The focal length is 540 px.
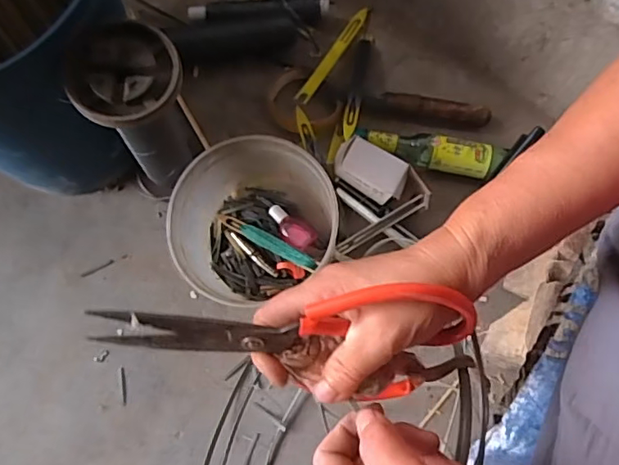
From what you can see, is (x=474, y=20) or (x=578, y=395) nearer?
(x=578, y=395)

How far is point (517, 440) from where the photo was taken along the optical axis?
414 millimetres

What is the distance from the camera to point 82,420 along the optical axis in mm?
572

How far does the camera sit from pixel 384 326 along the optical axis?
27.7 cm

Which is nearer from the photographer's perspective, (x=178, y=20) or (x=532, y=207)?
(x=532, y=207)

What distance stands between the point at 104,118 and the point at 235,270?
0.24m

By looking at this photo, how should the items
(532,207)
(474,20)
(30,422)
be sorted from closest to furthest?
1. (532,207)
2. (30,422)
3. (474,20)

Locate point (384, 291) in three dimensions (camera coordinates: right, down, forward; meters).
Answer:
(0.038, 0.030, 0.273)

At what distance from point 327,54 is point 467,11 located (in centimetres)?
17.1

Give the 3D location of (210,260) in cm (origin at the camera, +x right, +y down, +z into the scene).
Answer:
(-11.0, 3.2, 60.3)

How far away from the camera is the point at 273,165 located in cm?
58.1

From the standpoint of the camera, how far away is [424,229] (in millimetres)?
617

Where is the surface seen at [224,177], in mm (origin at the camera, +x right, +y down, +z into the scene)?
(-92, -60, 585)

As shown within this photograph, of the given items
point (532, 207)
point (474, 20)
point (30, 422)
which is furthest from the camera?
point (474, 20)

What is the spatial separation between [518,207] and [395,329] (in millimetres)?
95

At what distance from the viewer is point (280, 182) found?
24.32 inches

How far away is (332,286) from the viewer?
296mm

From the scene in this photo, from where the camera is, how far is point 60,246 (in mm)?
617

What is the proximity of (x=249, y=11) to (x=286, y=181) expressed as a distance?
0.23m

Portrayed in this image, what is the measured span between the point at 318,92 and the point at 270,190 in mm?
135

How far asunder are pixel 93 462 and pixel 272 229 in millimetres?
306

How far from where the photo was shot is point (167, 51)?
1.388 ft
